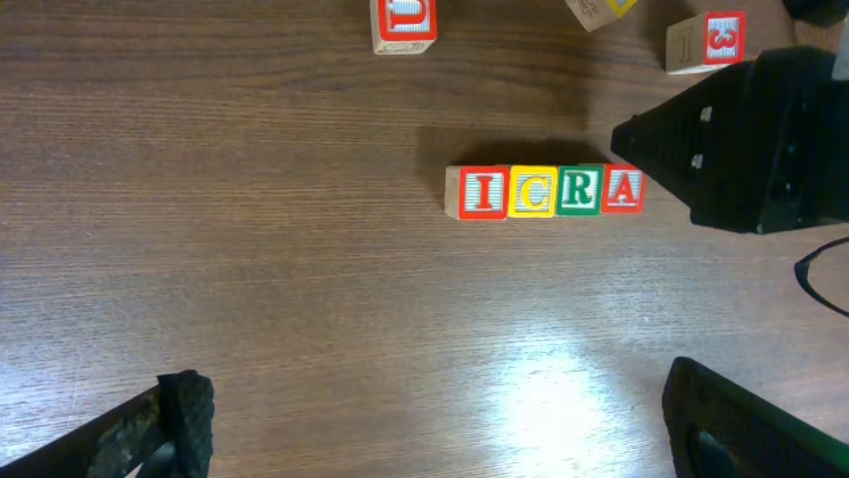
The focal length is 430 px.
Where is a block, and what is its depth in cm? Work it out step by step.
Location: (417, 21)
Opposite edges: (372, 27), (437, 27)
Apparent size = 437 − 372 = 65 px
Actual size ≈ 3.4 cm
Distance from the camera = focal length × actual size / apparent size = 430 × 3.4 / 65 = 22.5 cm
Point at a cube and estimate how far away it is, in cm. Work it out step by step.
Location: (475, 183)
Opposite edges: (446, 193), (507, 193)
Apparent size = 507 − 446 = 61 px
Actual size ≈ 3.6 cm
Distance from the camera = focal length × actual size / apparent size = 430 × 3.6 / 61 = 25.4 cm
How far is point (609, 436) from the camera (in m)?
0.338
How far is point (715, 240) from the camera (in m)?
0.325
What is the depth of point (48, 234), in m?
0.228
